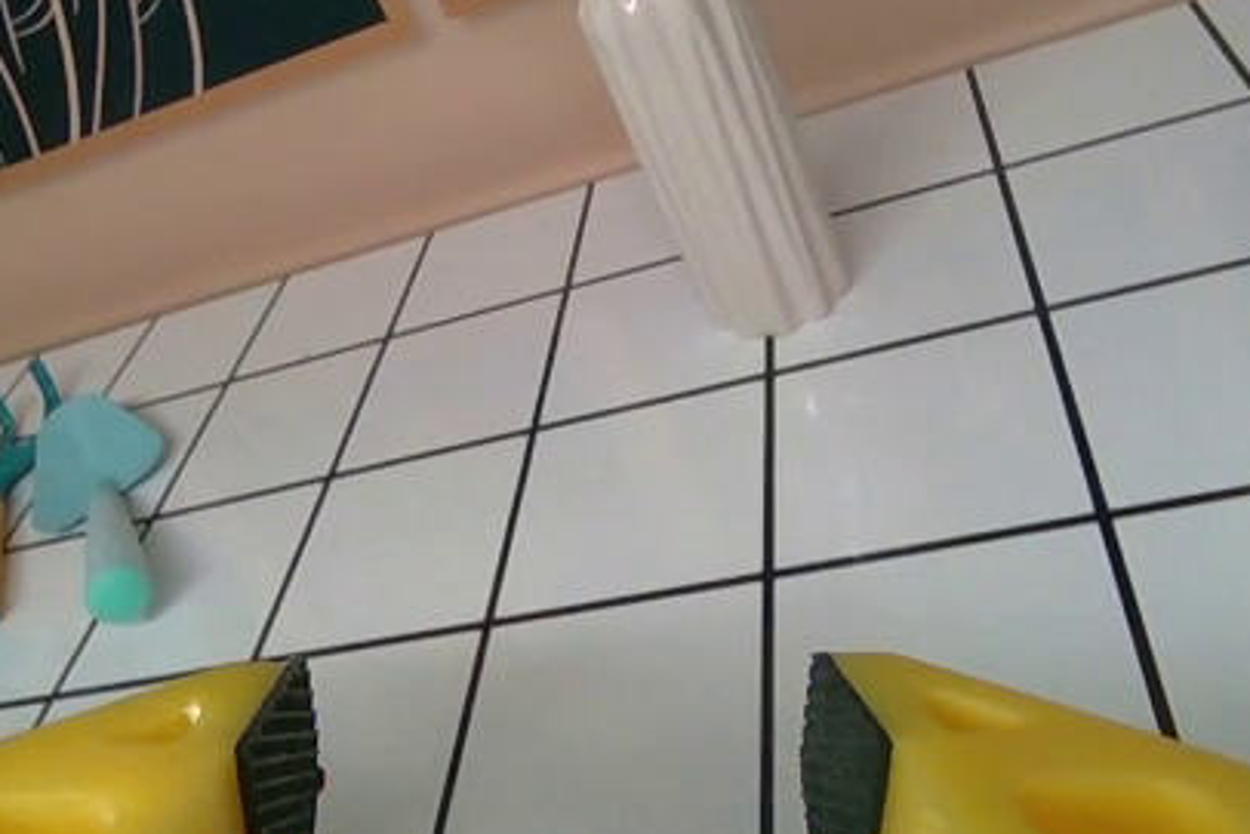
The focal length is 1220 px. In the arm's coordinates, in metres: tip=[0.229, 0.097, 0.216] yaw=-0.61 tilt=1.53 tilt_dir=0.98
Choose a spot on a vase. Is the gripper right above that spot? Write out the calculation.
Vase: pixel (666, 16)
Where the gripper would land: below the picture
Gap right in the picture ~ 0.019 m
Gap up in the picture ~ 0.338 m
Picture right, in the arm's axes = (cos(yaw), sin(yaw)) = (cos(-0.61), sin(-0.61)) = (0.820, -0.573)
Picture up, in the arm's axes = (-sin(yaw), cos(yaw)) = (0.573, 0.820)
Move = gap right * picture right + gap up * picture up = 0.019 * (0.820, -0.573) + 0.338 * (0.573, 0.820) = (0.209, 0.266) m
Target = tip + move = (0.229, 0.097) + (0.209, 0.266) = (0.438, 0.363) m
Length of the move = sqrt(0.209**2 + 0.266**2) = 0.338 m
Lined up (within 0.02 m)? 0.338 >= 0.02, so no
